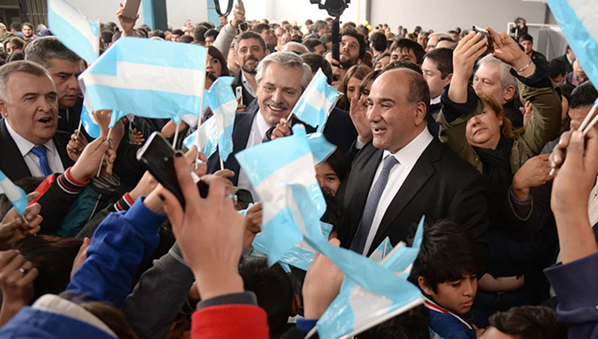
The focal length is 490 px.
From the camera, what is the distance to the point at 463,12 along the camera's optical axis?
19938mm

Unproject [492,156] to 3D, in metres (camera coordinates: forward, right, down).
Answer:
(2.53, 1.00, -0.06)

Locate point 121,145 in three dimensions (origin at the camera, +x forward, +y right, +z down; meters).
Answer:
(2.67, -0.96, -0.13)

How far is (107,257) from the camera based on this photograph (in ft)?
4.15

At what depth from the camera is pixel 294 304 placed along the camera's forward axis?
4.91ft

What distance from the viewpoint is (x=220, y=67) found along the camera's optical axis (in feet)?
14.7

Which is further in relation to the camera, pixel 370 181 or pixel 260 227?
pixel 370 181

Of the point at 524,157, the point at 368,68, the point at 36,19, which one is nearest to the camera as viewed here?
the point at 524,157

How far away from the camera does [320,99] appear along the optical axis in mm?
2680

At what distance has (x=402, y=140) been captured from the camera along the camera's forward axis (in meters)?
2.29

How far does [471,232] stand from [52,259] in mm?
1562

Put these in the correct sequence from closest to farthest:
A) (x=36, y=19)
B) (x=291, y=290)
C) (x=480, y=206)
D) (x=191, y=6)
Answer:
(x=291, y=290)
(x=480, y=206)
(x=36, y=19)
(x=191, y=6)

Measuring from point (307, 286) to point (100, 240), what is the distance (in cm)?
56

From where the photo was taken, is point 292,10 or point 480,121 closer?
point 480,121

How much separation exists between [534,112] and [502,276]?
830 millimetres

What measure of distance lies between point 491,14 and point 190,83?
798 inches

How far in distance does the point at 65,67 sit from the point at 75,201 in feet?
4.20

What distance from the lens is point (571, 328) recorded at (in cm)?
106

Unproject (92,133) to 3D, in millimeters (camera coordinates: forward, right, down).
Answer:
(2217, -932, -161)

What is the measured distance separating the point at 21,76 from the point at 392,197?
1779 mm

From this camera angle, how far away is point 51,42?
2.89m

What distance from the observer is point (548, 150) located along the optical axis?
2.69 meters

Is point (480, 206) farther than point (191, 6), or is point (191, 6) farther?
point (191, 6)
